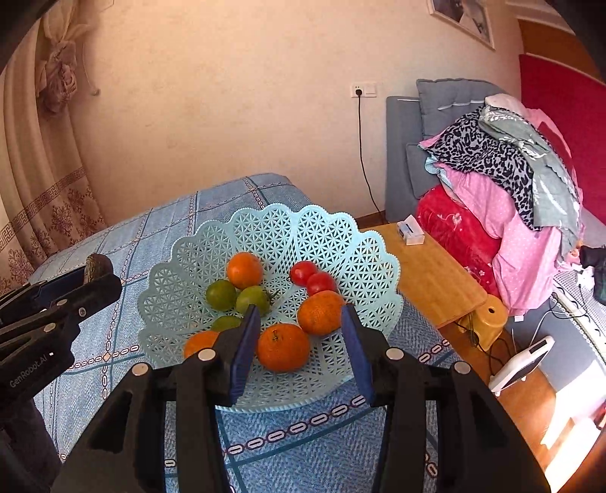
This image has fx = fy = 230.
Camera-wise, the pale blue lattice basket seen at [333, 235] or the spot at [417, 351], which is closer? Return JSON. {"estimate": "spot at [417, 351]"}
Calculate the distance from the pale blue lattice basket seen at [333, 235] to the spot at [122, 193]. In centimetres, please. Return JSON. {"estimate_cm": 120.8}
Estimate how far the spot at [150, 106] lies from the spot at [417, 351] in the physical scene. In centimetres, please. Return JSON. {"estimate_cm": 125.0}
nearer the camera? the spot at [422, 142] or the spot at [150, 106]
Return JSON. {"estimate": "spot at [150, 106]"}
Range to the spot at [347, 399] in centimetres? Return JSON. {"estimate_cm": 14.0}
